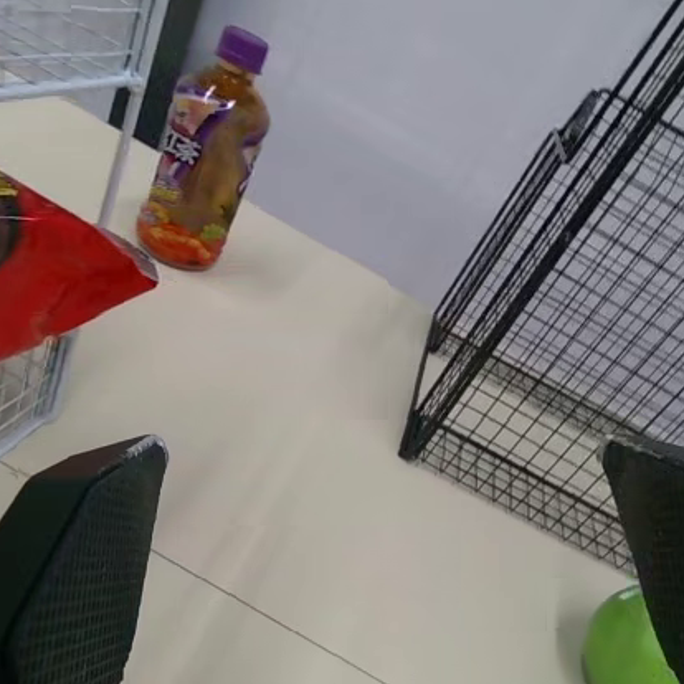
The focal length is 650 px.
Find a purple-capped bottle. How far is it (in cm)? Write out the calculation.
Position in the image: (215, 129)
Edges: (163, 262), (250, 33)
Size in pixels = √((250 - 163)² + (262 - 33)²) = 245 px
Physical size ≈ 15.5 cm
Depth = focal length × physical size / size in pixels = 650 × 15.5 / 245 = 41.1 cm
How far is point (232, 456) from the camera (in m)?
0.34
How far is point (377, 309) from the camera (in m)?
0.54
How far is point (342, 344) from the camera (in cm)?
47.1
